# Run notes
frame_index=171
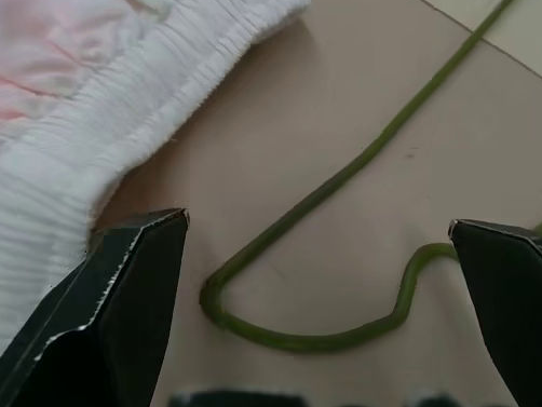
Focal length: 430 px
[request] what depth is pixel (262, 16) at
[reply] about 5.0 inches
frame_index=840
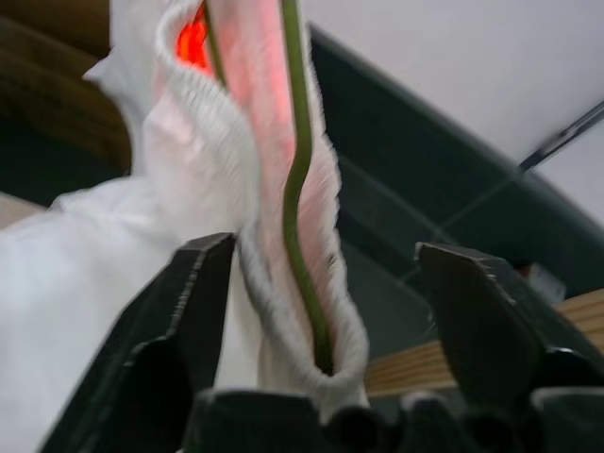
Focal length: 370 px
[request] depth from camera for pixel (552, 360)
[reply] about 2.4 inches
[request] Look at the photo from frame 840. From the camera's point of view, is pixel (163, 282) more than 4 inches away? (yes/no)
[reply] no
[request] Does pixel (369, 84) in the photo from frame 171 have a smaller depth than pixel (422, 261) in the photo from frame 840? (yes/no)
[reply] no
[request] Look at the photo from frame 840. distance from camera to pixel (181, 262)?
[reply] about 3.0 inches
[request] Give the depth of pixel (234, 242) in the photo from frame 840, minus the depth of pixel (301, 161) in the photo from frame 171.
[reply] -1.7 inches
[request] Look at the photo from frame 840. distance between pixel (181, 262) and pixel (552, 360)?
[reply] about 2.7 inches
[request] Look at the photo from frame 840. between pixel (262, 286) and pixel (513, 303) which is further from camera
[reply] pixel (262, 286)
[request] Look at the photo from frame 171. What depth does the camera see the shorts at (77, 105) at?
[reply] about 4.1 inches
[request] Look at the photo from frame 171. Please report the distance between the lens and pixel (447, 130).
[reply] about 5.9 inches
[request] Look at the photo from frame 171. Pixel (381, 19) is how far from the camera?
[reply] about 6.6 inches
